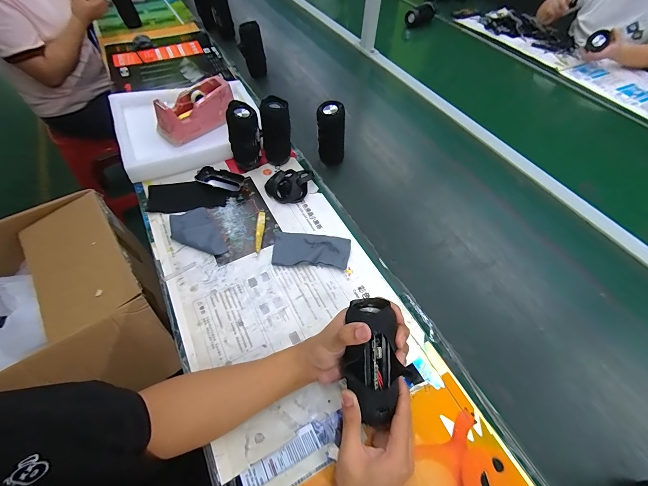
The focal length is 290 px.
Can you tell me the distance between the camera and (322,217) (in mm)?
636

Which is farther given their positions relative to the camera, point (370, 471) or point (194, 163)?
point (194, 163)

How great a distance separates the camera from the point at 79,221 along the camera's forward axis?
69.1 cm

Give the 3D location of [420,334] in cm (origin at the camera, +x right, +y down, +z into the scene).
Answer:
(16.8, 15.8, 49.6)

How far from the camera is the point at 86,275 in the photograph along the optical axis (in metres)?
0.669

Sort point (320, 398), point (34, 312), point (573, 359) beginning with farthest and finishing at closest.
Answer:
point (34, 312)
point (573, 359)
point (320, 398)

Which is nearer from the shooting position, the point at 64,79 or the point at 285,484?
the point at 285,484

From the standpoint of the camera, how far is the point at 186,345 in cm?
47.7

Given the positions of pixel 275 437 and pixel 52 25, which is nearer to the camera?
pixel 275 437

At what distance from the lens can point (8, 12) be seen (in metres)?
0.863

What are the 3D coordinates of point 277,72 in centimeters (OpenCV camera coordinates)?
(-16.1, -58.7, 98.4)

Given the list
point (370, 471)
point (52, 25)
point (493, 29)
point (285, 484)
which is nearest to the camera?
point (370, 471)

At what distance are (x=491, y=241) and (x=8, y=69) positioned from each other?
1.607 m

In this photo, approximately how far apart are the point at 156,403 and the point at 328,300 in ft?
0.962

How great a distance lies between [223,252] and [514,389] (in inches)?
22.52

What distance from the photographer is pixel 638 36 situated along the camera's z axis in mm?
1198

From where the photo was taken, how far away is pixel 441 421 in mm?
422

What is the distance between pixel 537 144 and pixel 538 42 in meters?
0.427

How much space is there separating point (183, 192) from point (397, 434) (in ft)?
2.043

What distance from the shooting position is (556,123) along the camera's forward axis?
124.7 centimetres

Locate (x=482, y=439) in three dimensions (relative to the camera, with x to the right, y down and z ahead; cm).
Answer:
(22.9, 28.5, 41.3)

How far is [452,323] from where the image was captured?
53.0 cm

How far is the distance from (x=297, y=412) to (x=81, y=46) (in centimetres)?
147.5
